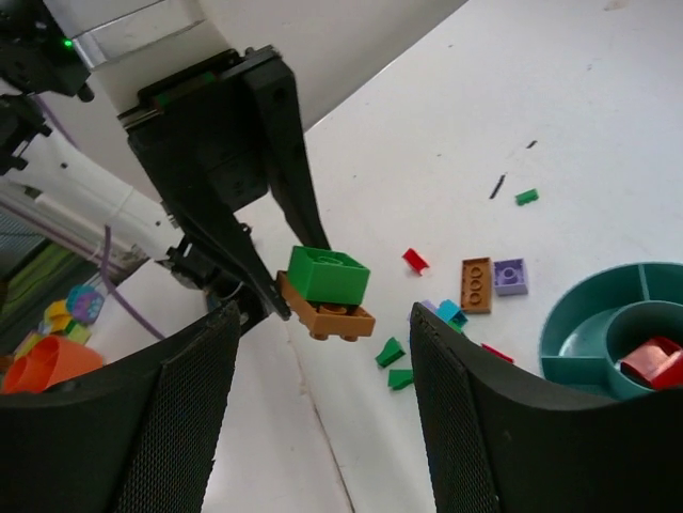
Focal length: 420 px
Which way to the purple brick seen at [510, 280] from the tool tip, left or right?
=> Right.
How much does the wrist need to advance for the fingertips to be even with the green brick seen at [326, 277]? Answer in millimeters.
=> ~40 mm.
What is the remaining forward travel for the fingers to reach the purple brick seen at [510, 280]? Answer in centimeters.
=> ~18.3 cm.
